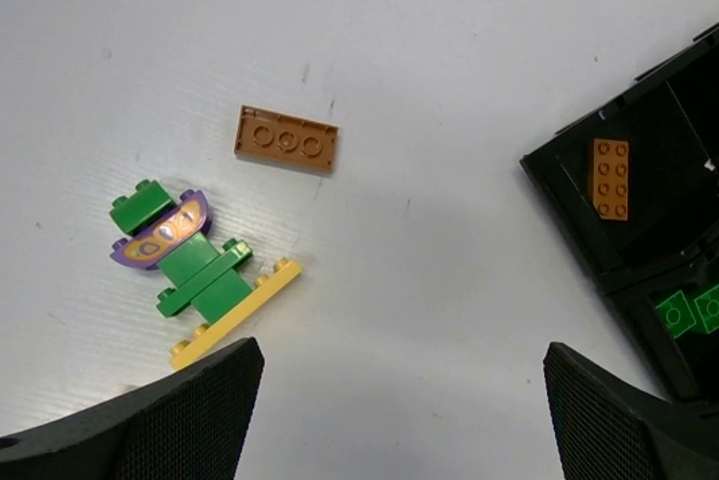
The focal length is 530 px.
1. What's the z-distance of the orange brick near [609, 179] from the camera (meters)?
Its depth is about 0.414m.
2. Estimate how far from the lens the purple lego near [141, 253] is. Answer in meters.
Roughly 0.304m.
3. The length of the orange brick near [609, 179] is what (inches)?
It's about 2.5in long.
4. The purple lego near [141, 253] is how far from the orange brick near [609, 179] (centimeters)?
My estimate is 33.6cm.
